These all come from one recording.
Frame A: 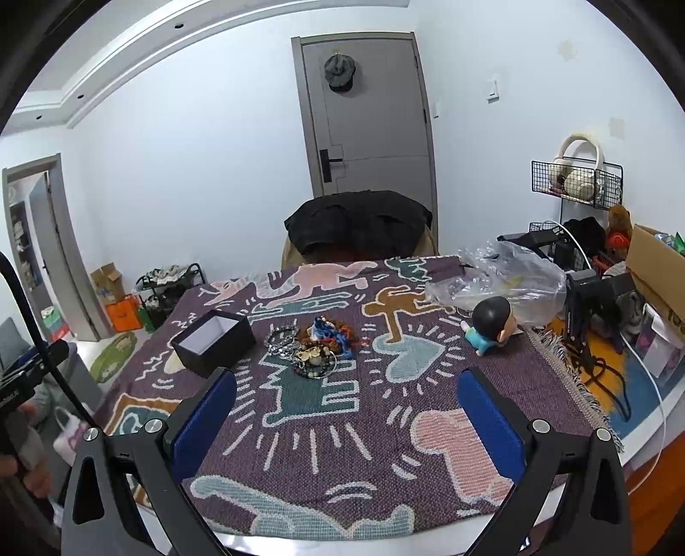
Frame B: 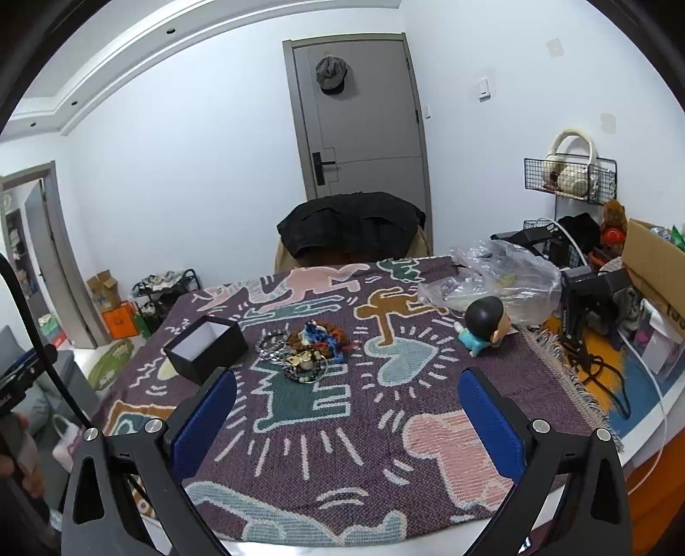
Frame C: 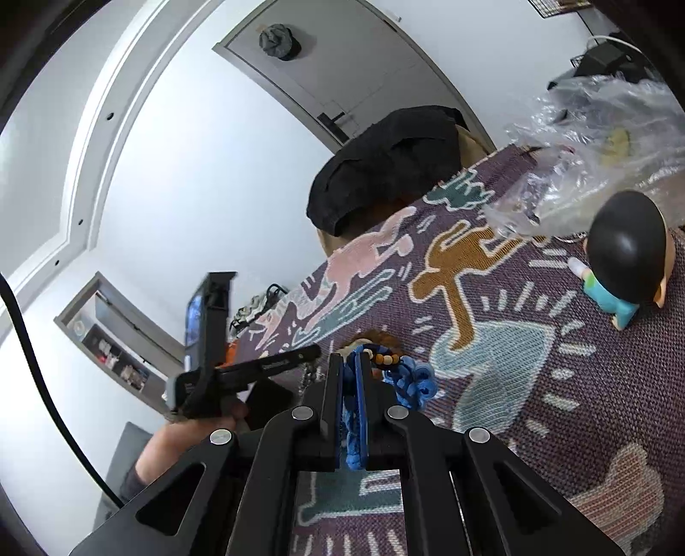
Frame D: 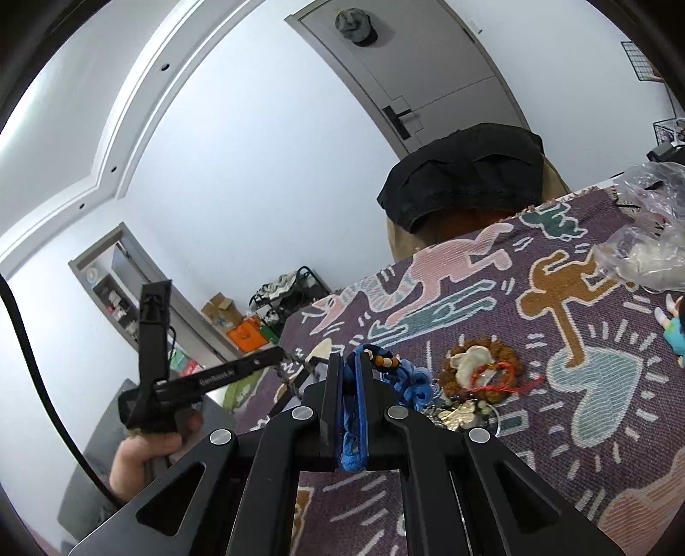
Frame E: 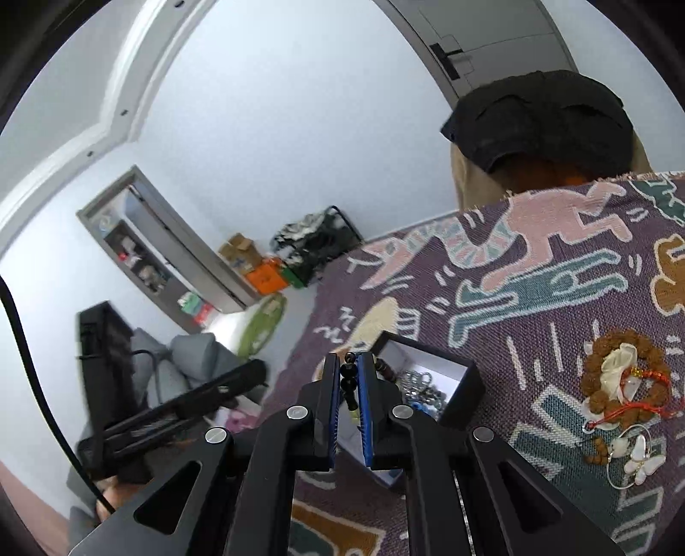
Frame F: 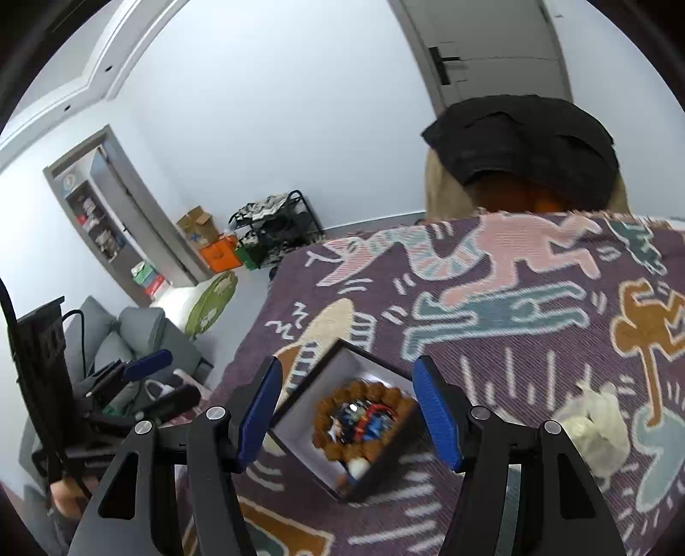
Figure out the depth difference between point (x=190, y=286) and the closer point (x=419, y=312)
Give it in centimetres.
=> It's 236.1 centimetres farther away.
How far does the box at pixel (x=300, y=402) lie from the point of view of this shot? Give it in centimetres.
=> Depth: 23.4 centimetres.
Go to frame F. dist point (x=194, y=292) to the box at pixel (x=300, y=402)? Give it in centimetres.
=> My estimate is 279.8 centimetres.
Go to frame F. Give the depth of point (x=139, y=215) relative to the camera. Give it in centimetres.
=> I'd estimate 198.5 centimetres.
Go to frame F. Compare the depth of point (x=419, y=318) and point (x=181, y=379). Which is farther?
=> Point (x=181, y=379) is further away.
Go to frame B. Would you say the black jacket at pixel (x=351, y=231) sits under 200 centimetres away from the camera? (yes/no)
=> Yes
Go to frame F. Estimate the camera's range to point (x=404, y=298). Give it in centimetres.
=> Its depth is about 33.7 centimetres.
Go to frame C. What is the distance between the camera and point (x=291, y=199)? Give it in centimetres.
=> About 166.8 centimetres from the camera.
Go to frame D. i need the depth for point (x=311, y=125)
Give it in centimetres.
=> Roughly 141.2 centimetres.
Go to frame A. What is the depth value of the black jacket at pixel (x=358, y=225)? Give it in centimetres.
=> It's about 85.4 centimetres away.
